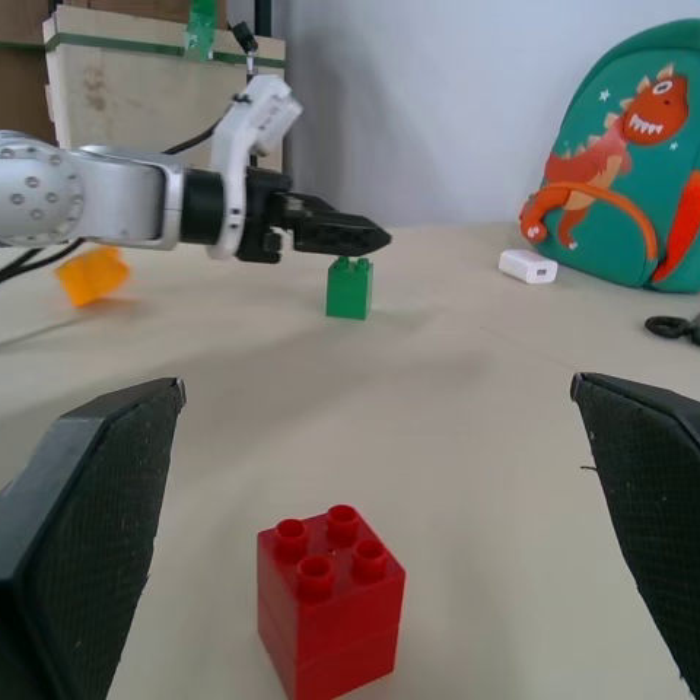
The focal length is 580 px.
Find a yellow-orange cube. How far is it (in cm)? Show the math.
Position in the image: (91, 274)
Endpoints: (64, 290), (125, 262)
Apparent size = sqrt((125 - 64)^2 + (290 - 262)^2) = 67 px
Physical size: about 4.8 cm
Depth = focal length * physical size / apparent size = 580 * 4.8 / 67 = 41.6 cm
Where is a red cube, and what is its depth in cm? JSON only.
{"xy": [330, 597], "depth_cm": 14.5}
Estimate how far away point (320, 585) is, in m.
0.14
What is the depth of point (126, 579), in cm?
7.6
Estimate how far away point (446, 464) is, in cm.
26.6
